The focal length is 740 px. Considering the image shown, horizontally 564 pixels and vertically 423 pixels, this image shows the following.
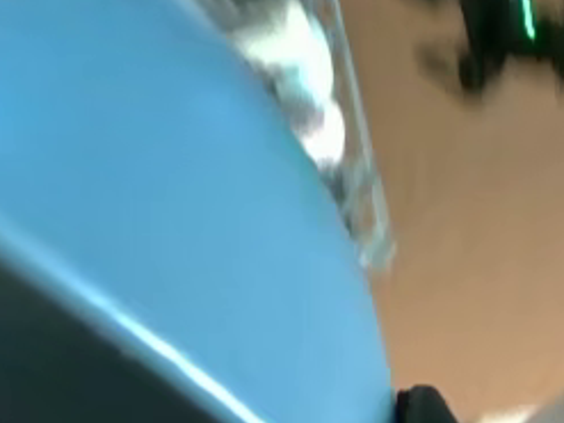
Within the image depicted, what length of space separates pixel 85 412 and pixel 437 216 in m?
0.964

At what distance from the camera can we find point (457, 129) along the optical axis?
105.2cm

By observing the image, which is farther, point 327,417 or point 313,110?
point 313,110

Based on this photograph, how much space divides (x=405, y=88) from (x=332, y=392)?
103.7 cm

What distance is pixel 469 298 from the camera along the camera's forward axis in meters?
1.051

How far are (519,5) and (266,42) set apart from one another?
28.0cm

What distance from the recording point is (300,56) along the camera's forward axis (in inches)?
32.93

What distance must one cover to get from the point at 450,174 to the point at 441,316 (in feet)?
0.671

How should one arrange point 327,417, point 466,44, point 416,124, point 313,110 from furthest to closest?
point 416,124
point 313,110
point 466,44
point 327,417

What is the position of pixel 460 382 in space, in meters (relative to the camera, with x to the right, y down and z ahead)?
(0.256, 0.244, 1.055)

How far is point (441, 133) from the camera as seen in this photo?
105.9cm

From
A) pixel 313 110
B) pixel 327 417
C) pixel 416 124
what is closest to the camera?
pixel 327 417

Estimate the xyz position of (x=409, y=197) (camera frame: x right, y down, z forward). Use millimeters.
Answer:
(189, -20, 1075)

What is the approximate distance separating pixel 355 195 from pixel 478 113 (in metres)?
0.228

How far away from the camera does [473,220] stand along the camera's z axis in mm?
1049

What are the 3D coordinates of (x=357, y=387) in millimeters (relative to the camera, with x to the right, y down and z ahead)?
(8, 18, 75)

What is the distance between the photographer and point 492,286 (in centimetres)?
104.1

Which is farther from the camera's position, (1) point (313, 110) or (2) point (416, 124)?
(2) point (416, 124)

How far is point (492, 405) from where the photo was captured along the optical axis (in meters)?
1.037

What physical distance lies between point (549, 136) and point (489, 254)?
18.9cm

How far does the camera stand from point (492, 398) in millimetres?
1039

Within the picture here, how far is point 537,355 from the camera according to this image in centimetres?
102.0
